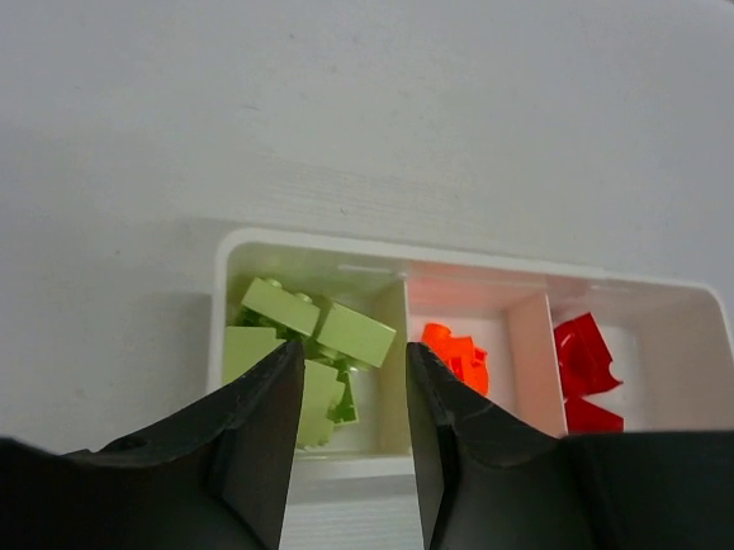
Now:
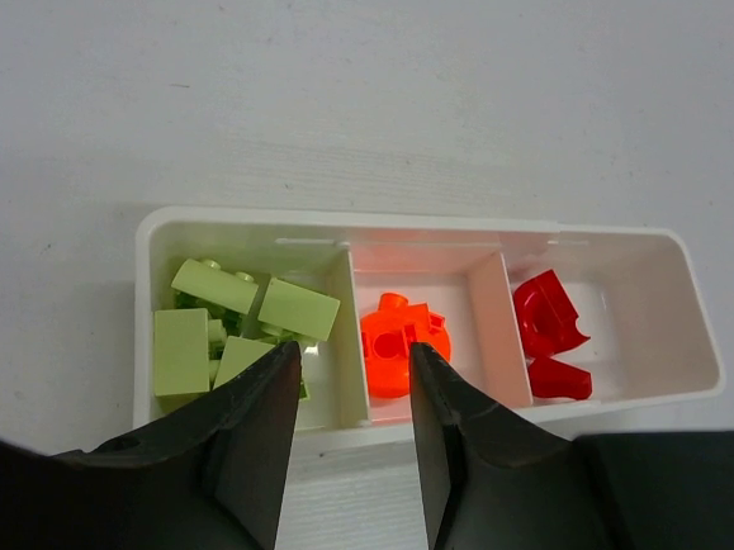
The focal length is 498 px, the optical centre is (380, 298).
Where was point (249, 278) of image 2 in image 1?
[308, 299]
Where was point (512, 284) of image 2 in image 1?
[553, 324]
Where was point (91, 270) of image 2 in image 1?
[156, 278]
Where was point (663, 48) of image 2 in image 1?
[703, 104]
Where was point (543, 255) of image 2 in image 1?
[582, 299]
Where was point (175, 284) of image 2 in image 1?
[245, 301]
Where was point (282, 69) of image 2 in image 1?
[344, 98]
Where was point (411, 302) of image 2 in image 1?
[455, 334]
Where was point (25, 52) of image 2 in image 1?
[111, 67]
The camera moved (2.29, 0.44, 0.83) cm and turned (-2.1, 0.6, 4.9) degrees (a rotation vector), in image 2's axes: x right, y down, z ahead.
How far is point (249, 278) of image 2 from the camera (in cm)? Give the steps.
Match in image 1: (308, 299)
Lens distortion: small
Corrected for the turn = (308, 299) rotated by (2.1, -0.6, -4.9) degrees = (302, 287)
Parallax in x = 302 - 249 = 53 px
Pixels from centre = 302 - 380 = -78 px
Depth = (focal length * move right - pixels from centre * move ahead) / parallax = (498 * 2.29 - (-78) * 0.83) / 53 = (1140.42 - (-64.74)) / 53 = 1205.16 / 53 = 22.7 cm
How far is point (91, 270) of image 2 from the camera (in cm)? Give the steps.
Match in image 1: (156, 278)
Lens distortion: small
Corrected for the turn = (156, 278) rotated by (2.1, -0.6, -4.9) degrees = (148, 279)
Parallax in x = 148 - 91 = 57 px
Pixels from centre = 148 - 380 = -232 px
Depth = (focal length * move right - pixels from centre * move ahead) / parallax = (498 * 2.29 - (-232) * 0.83) / 57 = (1140.42 - (-192.56)) / 57 = 1332.98 / 57 = 23.4 cm
